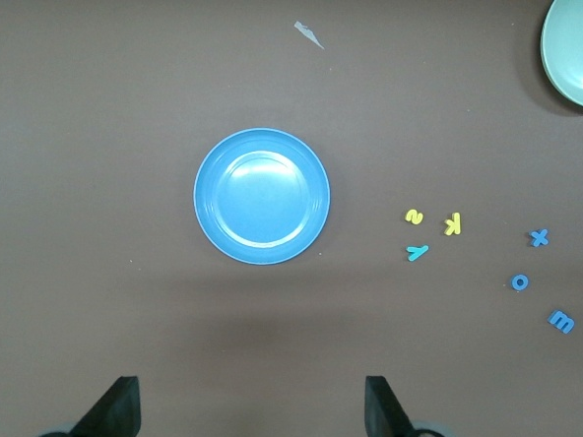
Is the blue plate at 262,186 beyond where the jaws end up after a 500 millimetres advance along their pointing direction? no
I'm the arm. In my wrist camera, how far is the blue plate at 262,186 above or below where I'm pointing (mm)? Just 106 millimetres up.
